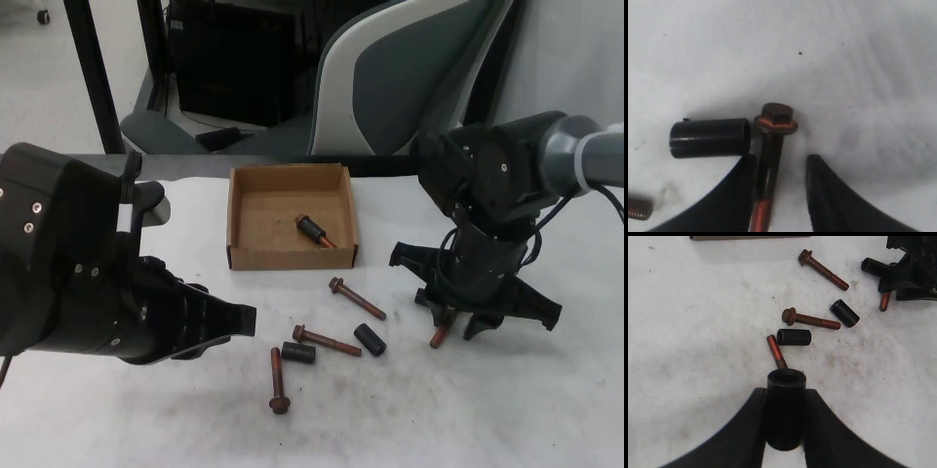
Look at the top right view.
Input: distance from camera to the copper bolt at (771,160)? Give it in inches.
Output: I'd say 4.6 inches.
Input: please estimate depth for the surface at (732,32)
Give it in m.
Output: Around 0.115 meters.
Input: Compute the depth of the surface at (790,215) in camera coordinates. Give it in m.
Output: Depth: 0.133 meters.
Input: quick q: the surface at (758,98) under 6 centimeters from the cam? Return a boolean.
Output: False
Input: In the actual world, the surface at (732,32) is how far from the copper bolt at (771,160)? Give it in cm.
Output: Just about 6.5 centimeters.
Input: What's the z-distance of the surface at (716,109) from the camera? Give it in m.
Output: Depth: 0.123 meters.
